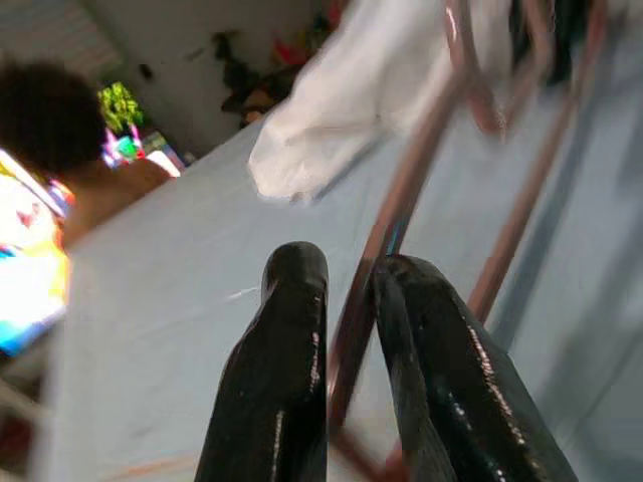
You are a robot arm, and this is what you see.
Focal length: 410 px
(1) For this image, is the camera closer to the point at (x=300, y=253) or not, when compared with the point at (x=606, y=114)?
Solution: Yes
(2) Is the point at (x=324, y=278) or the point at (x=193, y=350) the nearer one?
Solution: point at (x=324, y=278)
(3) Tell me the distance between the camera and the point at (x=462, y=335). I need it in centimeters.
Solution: 6.6
